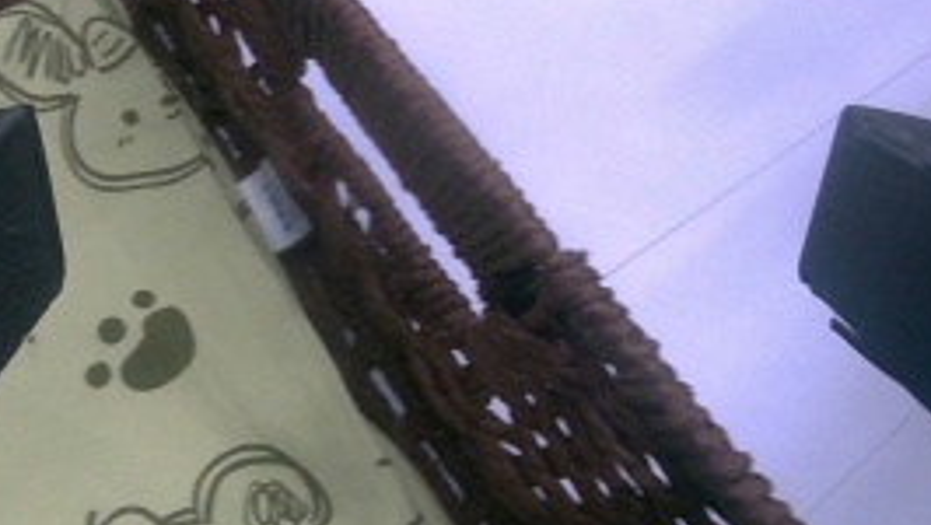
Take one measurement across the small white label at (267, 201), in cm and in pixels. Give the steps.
Physical span ≈ 2.6 cm
Edges: (250, 176), (295, 242)
Apparent span = √((295 - 250)² + (242 - 176)²) = 80 px
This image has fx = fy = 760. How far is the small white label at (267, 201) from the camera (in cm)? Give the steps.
Distance from the camera = focal length · physical span / apparent span = 760 · 2.6 / 80 = 24.7 cm
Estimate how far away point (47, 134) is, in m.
0.228
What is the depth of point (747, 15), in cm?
31.3
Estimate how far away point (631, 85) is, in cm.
29.1
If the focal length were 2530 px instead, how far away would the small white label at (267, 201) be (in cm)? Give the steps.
Distance from the camera = focal length · physical span / apparent span = 2530 · 2.6 / 80 = 82.2 cm
